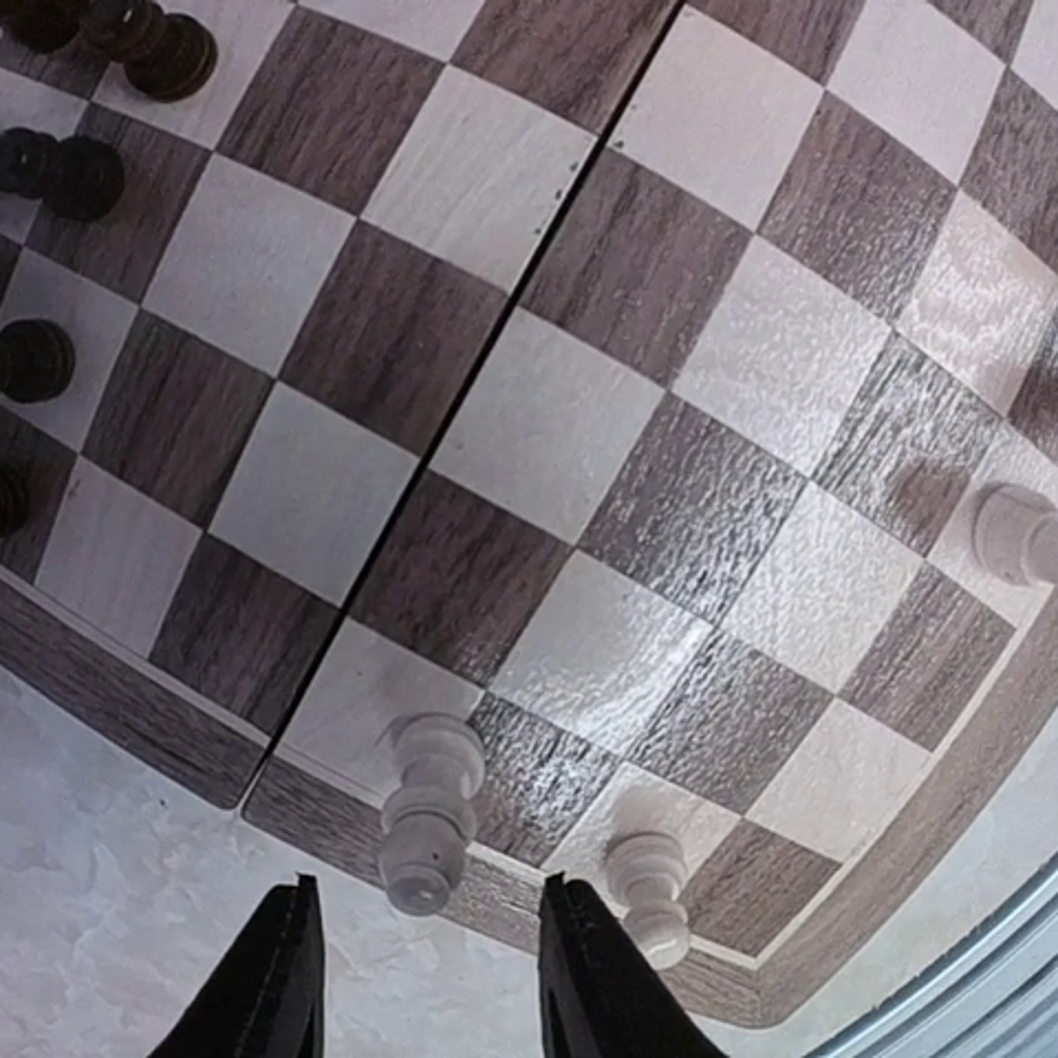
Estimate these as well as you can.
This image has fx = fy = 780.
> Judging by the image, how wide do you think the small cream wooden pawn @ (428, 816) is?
1.4 centimetres
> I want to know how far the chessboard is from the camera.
12.3 centimetres
